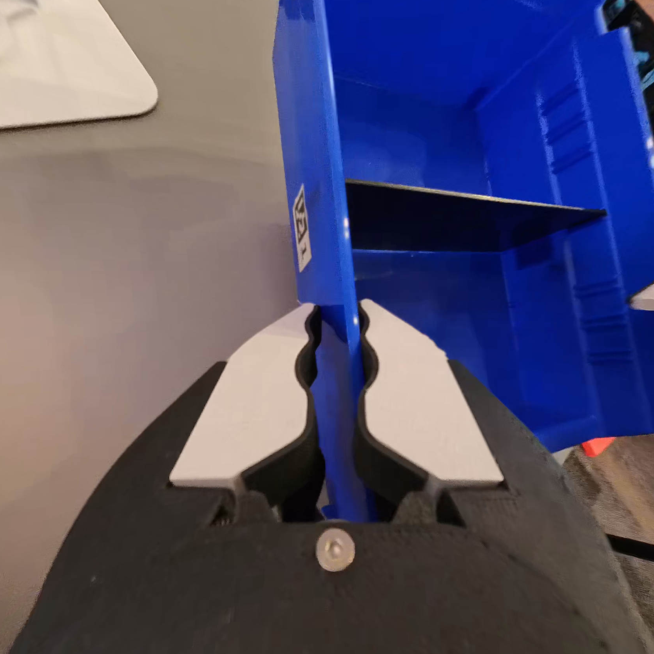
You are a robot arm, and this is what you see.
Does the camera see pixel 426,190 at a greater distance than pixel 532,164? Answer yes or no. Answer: No
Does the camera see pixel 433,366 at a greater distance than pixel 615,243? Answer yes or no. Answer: No
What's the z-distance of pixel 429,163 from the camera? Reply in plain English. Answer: Along the camera's viewing axis, pixel 429,163 is 235 mm out.
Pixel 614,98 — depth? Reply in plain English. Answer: Pixel 614,98 appears at a camera distance of 188 mm.
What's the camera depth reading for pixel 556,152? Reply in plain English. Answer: Seen from the camera, pixel 556,152 lies at a depth of 215 mm.
